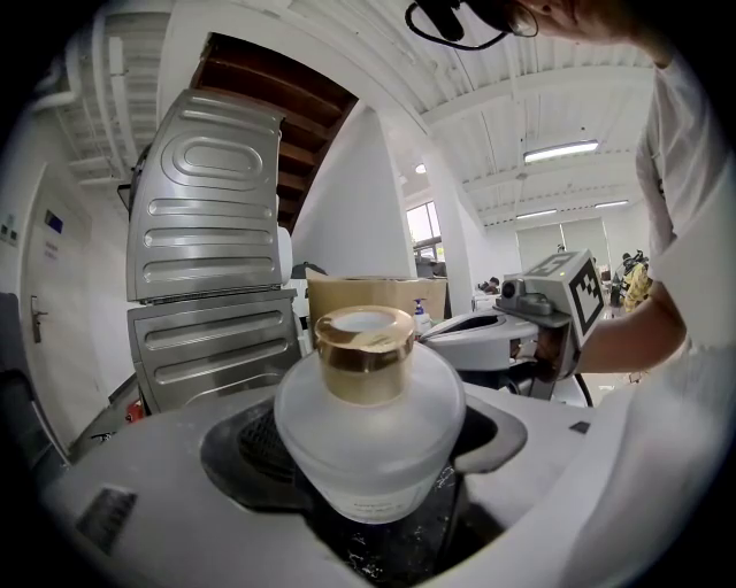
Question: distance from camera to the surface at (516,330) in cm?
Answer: I'd say 12 centimeters.

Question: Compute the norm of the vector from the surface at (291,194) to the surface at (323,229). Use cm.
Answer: Just about 56 centimeters.

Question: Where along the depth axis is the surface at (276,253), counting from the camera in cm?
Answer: Depth: 55 centimeters.

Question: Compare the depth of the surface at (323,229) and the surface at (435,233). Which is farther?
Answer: the surface at (435,233)

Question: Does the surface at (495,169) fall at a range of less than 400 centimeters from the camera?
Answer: yep

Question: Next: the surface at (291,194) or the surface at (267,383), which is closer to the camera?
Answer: The surface at (267,383) is nearer the lens.

